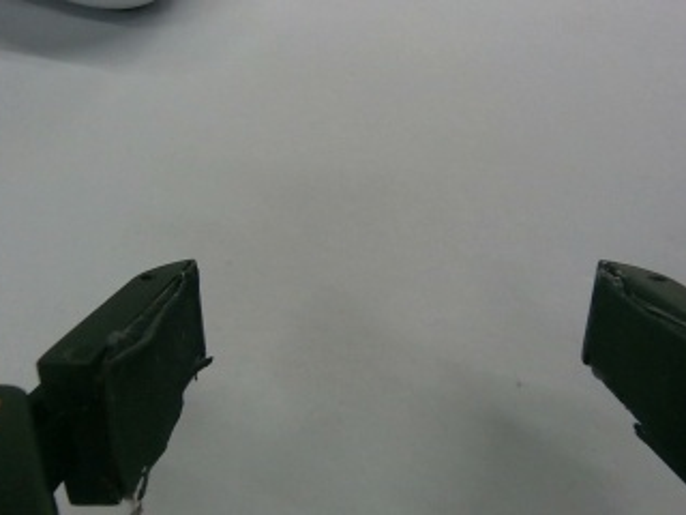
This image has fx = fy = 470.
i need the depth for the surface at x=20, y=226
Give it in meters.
0.156 meters
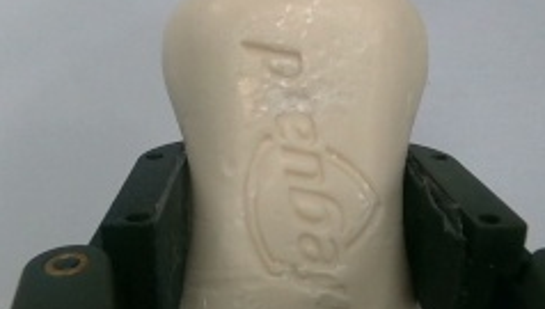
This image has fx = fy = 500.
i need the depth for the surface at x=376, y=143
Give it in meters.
0.091 meters
